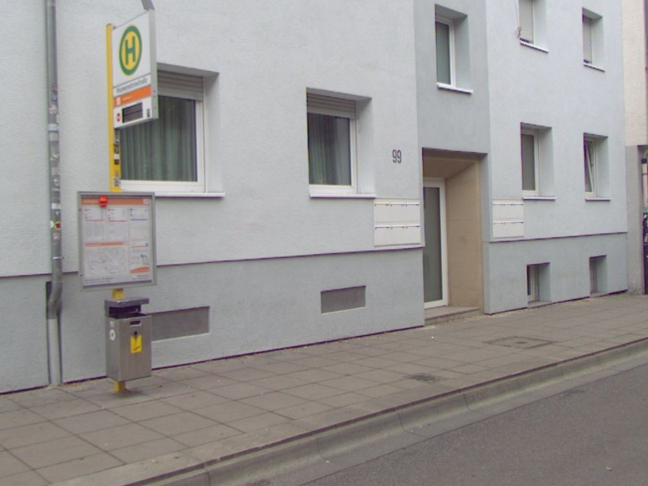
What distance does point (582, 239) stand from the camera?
47.7ft

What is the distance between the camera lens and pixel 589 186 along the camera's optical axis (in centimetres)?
1481

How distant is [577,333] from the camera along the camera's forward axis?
9824mm

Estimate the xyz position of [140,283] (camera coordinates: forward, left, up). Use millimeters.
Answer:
(6144, 1783, -385)

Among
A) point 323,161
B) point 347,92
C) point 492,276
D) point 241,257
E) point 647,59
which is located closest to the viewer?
point 241,257

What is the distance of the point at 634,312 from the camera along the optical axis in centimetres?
1211

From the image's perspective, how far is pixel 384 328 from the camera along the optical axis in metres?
9.71

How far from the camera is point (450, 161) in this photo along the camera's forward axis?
450 inches

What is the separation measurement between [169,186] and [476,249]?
6440 mm

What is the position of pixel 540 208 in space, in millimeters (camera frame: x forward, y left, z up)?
(13139, -4220, 656)

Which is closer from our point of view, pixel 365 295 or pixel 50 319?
pixel 50 319

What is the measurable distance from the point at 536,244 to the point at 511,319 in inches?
97.0

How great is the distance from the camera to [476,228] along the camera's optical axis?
1193 centimetres

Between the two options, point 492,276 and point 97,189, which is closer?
point 97,189

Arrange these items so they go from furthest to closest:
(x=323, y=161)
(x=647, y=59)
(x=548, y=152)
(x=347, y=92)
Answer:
1. (x=647, y=59)
2. (x=548, y=152)
3. (x=323, y=161)
4. (x=347, y=92)

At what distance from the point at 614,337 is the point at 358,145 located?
14.5 feet

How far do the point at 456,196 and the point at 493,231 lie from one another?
874 millimetres

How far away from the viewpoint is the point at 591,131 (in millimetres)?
15084

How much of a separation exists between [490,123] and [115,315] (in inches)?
320

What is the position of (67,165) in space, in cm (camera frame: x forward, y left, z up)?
(622, 256, 74)

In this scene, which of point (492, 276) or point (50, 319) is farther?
point (492, 276)

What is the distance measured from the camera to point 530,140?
13.9m

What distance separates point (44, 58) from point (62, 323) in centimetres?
252
